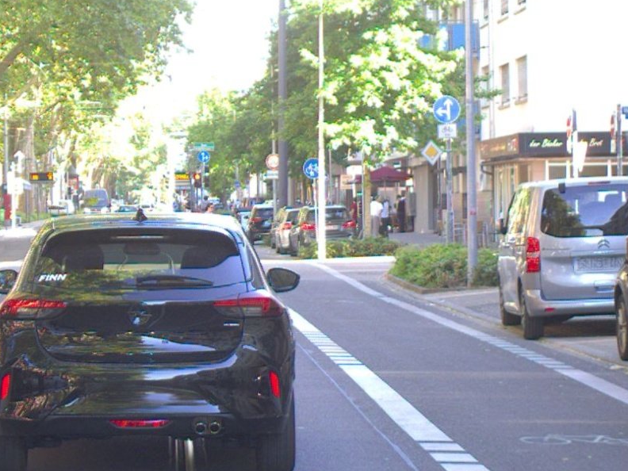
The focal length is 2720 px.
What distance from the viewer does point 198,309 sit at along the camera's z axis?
1406 cm

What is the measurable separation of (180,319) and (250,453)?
2.81 ft

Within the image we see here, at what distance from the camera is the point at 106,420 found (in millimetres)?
14031

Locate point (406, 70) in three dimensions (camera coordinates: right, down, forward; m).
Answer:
(2.66, -4.74, 78.48)

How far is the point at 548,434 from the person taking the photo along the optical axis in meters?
18.5

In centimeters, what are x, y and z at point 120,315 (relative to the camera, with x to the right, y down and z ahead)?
(-100, 41, 1400)

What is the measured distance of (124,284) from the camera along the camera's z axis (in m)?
14.2

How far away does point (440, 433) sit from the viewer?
60.3ft

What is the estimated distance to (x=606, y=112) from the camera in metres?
79.7

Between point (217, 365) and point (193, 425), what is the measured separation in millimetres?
340

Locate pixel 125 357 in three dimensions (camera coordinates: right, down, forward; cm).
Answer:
(-98, 63, 1408)

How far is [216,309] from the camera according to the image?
46.3 feet

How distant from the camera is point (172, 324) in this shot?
46.1 ft

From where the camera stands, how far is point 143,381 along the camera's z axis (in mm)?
13974

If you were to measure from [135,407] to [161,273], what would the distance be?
2.45ft
